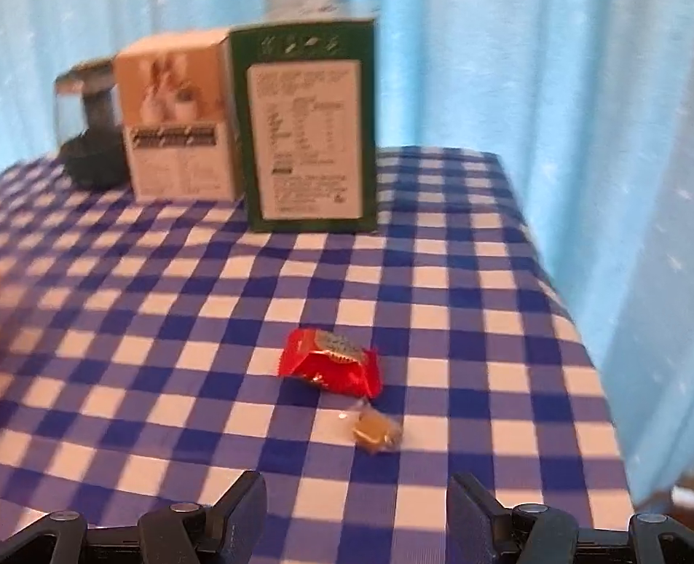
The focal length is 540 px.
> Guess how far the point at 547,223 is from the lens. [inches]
31 inches
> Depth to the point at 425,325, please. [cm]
40 centimetres
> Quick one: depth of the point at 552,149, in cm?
74 centimetres
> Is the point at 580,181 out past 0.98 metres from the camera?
No
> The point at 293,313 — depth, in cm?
42 centimetres
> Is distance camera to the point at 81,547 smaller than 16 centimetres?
Yes
